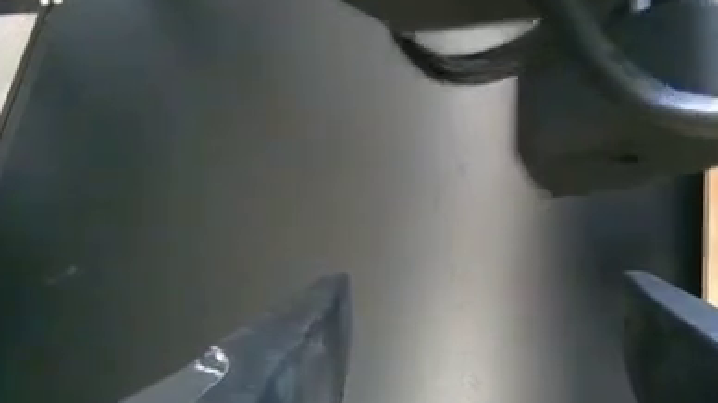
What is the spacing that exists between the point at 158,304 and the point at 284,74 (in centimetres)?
16.9

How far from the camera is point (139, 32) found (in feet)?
1.591

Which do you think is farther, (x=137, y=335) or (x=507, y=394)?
(x=137, y=335)

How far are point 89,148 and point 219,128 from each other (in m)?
0.099

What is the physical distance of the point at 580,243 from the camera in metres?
0.310

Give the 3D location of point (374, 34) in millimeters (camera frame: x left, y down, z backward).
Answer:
(-12, -114, -414)

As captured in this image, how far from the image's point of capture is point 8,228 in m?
0.442

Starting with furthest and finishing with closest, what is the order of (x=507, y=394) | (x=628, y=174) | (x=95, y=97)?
(x=95, y=97), (x=507, y=394), (x=628, y=174)

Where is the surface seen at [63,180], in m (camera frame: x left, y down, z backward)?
(0.201, -0.015, -0.444)

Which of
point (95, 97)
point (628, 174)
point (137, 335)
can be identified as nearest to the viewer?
point (628, 174)

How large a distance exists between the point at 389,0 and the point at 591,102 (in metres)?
0.072

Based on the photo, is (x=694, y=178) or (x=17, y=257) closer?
(x=694, y=178)

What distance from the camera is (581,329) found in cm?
29.2

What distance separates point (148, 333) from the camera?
1.224 feet

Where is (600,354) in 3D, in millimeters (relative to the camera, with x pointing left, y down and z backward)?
(-120, 76, -285)

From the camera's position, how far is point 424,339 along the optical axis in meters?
0.318

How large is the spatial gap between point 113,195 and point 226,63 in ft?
0.387

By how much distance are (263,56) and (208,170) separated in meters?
0.092

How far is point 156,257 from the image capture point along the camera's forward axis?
15.51 inches

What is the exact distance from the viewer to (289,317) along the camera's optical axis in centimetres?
8.7

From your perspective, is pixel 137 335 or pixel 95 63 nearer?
pixel 137 335

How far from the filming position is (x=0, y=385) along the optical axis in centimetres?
39.2

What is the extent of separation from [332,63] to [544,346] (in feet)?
0.767
